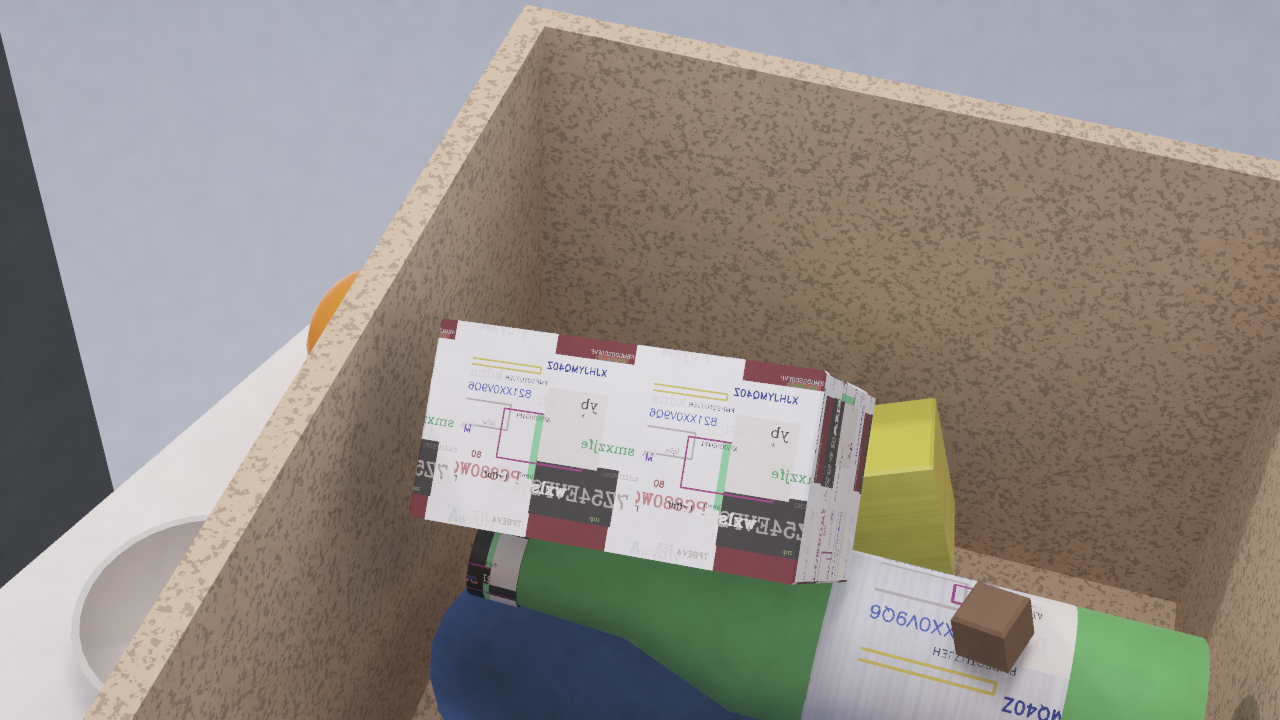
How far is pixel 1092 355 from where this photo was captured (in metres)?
0.639

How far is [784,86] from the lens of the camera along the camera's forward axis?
0.597 m

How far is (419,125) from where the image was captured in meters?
2.051

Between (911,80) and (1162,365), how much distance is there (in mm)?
1584

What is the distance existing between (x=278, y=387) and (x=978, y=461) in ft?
1.029

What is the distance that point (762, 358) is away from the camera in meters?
0.687

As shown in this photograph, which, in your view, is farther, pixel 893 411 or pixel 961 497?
pixel 961 497

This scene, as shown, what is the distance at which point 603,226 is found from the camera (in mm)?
664

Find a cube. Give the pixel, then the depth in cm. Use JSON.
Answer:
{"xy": [992, 626], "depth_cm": 50.2}

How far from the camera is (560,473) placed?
0.483m

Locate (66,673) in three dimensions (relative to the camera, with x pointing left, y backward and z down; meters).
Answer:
(0.222, -0.666, 0.121)

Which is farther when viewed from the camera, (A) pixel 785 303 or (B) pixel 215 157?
(B) pixel 215 157

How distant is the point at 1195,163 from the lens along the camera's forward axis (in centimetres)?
57.1

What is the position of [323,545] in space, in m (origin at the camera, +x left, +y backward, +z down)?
(0.093, -0.505, 0.054)

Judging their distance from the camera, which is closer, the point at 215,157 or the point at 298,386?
the point at 298,386

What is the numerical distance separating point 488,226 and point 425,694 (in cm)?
19.0

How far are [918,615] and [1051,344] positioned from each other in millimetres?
157

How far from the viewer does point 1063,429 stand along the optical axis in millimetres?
668
